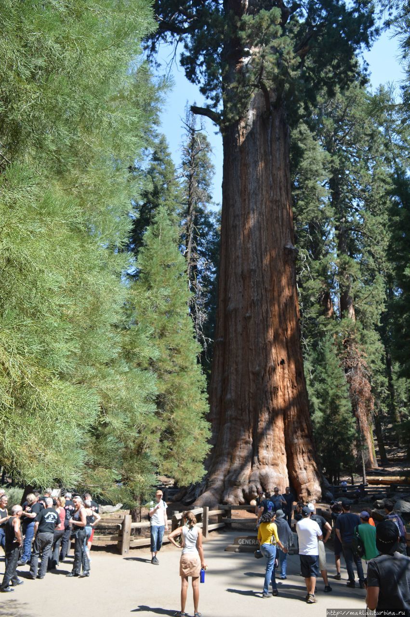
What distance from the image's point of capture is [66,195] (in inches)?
216

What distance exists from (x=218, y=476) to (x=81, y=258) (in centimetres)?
1018

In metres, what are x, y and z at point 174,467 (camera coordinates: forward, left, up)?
(11.23, 0.70, -3.70)

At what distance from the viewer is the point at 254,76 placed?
13.7 metres

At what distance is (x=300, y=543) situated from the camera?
21.3 feet

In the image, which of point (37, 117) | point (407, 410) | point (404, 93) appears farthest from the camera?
point (407, 410)

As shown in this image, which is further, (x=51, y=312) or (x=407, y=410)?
(x=407, y=410)

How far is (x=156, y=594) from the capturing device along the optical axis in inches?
265

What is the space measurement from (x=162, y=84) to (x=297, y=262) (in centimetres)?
1815

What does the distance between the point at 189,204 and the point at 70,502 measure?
19.1m

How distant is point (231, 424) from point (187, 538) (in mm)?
7676

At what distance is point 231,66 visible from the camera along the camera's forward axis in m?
16.1

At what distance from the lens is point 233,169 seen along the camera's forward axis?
15.7 meters

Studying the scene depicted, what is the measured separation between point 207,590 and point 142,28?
7428 mm

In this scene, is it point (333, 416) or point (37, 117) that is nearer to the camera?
point (37, 117)

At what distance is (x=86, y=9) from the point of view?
4.74 meters

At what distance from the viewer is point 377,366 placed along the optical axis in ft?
89.6

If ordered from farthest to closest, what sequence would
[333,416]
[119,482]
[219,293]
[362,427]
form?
[362,427] → [333,416] → [219,293] → [119,482]

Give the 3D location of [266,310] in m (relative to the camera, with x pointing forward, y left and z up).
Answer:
(13.98, -1.78, -0.06)

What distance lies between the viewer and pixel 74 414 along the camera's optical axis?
3697mm

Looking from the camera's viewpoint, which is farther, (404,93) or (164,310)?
(164,310)

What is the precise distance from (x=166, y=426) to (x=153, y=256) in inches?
169

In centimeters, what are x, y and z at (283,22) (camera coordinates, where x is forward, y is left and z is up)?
(1591, -257, 941)
